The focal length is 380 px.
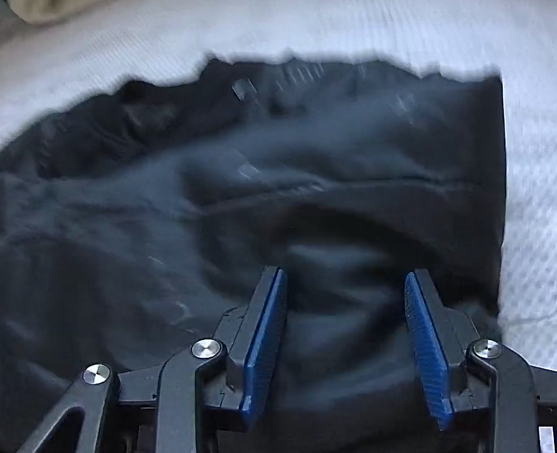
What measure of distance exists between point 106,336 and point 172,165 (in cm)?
8.6

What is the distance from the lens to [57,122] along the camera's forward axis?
316mm

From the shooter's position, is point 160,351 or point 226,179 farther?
point 226,179

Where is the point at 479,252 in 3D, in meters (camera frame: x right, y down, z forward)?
(0.078, 0.012, 0.133)

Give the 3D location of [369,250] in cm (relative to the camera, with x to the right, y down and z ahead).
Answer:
(3.2, 0.9, 13.3)

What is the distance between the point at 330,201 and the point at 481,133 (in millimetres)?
77

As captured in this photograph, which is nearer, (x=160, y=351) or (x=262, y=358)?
(x=262, y=358)

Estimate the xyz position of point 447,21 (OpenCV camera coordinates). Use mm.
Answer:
(159, -198, 298)

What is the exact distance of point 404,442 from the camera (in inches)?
4.09

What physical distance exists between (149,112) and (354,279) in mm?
265

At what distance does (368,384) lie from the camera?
10.9cm

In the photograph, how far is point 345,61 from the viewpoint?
0.761 feet

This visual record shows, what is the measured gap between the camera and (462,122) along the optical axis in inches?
5.77

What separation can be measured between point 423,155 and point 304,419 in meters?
0.11

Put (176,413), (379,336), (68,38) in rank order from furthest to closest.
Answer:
(68,38) > (379,336) > (176,413)

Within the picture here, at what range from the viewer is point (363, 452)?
0.10 m

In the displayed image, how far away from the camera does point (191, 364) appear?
76 mm

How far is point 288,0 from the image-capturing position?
394 mm

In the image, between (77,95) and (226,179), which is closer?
(226,179)

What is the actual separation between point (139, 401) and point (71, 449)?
2.0cm

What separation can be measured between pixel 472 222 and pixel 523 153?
117mm

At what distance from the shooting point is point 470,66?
0.26 metres

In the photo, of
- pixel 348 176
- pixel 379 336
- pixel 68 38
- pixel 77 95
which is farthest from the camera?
pixel 68 38
